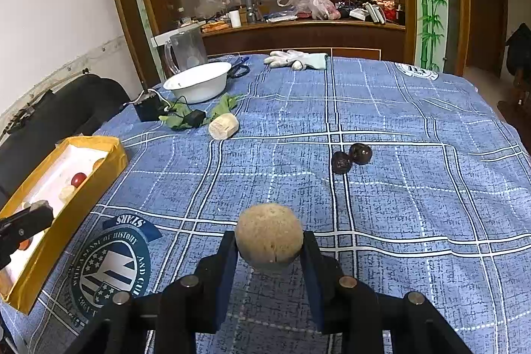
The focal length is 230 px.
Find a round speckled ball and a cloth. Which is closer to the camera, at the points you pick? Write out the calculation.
Round speckled ball: at (268, 231), depth ≈ 10.2 cm
Cloth: at (449, 214), depth ≈ 18.2 cm
Depths: 10.2 < 18.2
Closer: round speckled ball
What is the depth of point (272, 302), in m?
0.16
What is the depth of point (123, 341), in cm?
4.5
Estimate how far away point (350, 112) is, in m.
0.34
